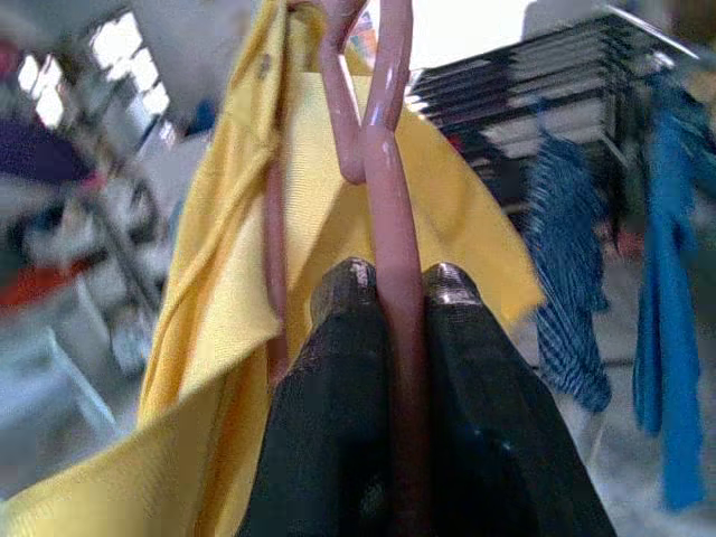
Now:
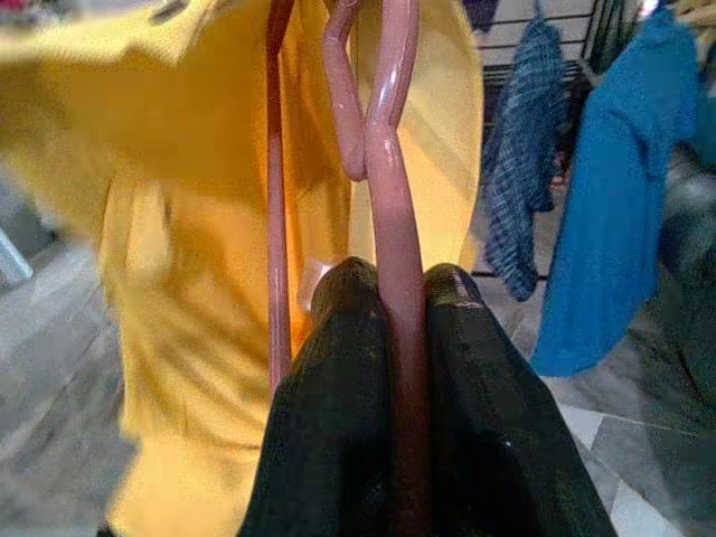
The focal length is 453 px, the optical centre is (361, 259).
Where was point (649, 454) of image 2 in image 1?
out of view
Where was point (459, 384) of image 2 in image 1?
on the gripper
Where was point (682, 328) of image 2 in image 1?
out of view
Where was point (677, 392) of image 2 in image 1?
out of view
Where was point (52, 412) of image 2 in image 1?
out of view
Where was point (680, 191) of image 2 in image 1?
out of view
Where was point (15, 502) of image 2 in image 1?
out of view
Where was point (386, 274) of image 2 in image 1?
moved
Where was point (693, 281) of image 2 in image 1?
out of view
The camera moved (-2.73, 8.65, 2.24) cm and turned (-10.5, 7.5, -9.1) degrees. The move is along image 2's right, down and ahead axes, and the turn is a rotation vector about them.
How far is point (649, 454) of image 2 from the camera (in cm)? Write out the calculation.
Match in image 1: out of view, so can't triangulate
Depth by eye ≈ 88.2 cm
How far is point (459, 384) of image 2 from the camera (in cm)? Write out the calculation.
Match in image 1: it moves with the camera, so can't triangulate
Depth by eye ≈ 6.1 cm
